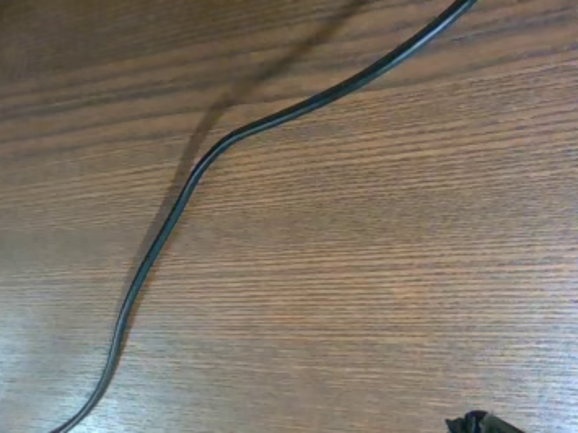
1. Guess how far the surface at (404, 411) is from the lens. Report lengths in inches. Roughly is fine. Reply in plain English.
In this image, the depth of the surface at (404, 411) is roughly 9 inches.
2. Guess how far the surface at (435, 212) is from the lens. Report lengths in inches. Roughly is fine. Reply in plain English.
In this image, the depth of the surface at (435, 212) is roughly 9 inches.
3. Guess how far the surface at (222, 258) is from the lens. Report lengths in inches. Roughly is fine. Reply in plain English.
In this image, the depth of the surface at (222, 258) is roughly 10 inches.
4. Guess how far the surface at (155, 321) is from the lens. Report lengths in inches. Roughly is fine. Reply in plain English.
In this image, the depth of the surface at (155, 321) is roughly 10 inches.
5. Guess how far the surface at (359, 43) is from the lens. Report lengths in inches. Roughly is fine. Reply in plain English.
In this image, the depth of the surface at (359, 43) is roughly 8 inches.
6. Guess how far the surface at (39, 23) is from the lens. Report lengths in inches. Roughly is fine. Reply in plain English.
In this image, the depth of the surface at (39, 23) is roughly 10 inches.
